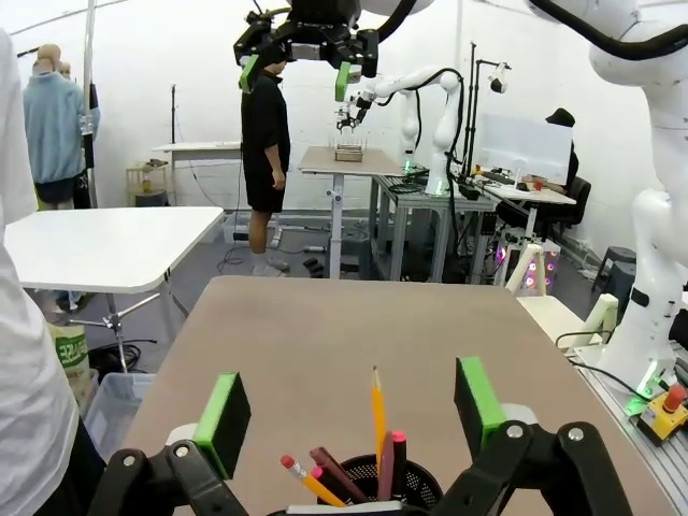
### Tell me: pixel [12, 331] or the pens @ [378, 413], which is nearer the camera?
the pens @ [378, 413]

